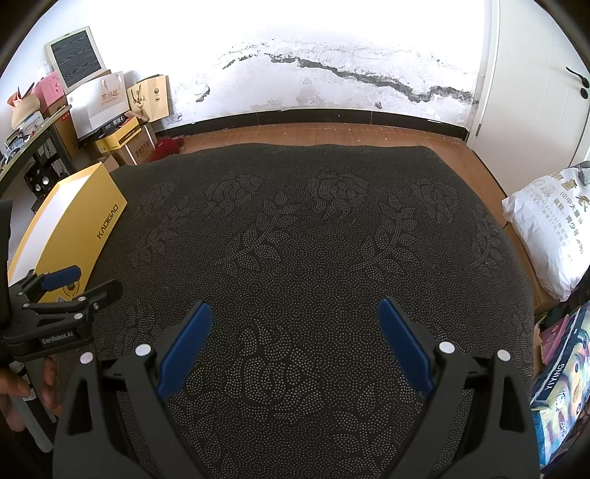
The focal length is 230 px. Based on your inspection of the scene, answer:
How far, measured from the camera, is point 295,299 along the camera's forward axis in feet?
0.745

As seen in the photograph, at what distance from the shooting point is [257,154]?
396 millimetres

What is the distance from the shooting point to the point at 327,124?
1.395 m

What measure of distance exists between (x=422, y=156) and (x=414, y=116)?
1.282m

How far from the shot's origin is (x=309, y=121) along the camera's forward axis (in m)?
1.415

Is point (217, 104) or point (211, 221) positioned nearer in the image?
point (211, 221)

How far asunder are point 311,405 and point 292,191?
273mm

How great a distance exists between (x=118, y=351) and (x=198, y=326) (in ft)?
0.716

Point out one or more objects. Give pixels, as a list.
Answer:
- yellow box (74, 228)
- white sack (549, 228)

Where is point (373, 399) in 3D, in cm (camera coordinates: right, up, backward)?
(6.9, -14.3, -15.9)

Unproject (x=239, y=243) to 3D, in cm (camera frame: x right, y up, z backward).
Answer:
(-7.1, -0.3, -27.5)

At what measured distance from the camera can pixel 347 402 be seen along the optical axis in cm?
16.1

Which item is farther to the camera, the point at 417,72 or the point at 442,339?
the point at 417,72

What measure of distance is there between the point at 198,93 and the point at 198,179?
4.510ft

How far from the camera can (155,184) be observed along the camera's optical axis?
1.254 feet

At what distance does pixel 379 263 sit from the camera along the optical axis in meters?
0.243

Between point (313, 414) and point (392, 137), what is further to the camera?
point (392, 137)

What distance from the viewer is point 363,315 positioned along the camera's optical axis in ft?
0.688
